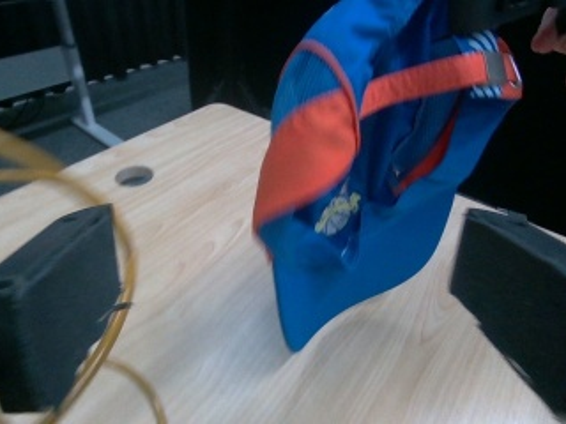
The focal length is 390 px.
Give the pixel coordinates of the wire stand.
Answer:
(131, 272)

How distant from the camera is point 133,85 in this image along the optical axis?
7.229 ft

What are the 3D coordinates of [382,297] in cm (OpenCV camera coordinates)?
(9.4, 8.2, 37.5)

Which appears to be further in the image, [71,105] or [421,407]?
[71,105]

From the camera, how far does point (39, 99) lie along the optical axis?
1.97m

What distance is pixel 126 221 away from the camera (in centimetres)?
42.7

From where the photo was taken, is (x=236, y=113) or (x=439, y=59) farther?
(x=236, y=113)

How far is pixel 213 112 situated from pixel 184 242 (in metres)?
0.32

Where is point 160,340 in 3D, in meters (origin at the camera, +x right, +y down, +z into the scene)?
(-0.104, 0.108, 0.316)

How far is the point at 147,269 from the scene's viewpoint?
0.38 metres

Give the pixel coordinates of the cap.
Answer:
(368, 177)

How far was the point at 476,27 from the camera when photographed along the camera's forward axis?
0.19m

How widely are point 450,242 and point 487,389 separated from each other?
0.17m

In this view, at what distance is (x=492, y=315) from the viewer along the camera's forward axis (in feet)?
0.28

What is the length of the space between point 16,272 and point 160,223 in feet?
1.25

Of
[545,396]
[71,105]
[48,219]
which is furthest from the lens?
[71,105]

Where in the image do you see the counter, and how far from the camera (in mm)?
(211, 265), 387 mm

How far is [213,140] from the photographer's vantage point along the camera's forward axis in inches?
22.96

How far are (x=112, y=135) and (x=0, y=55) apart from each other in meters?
0.64

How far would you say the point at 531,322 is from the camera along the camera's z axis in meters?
0.08
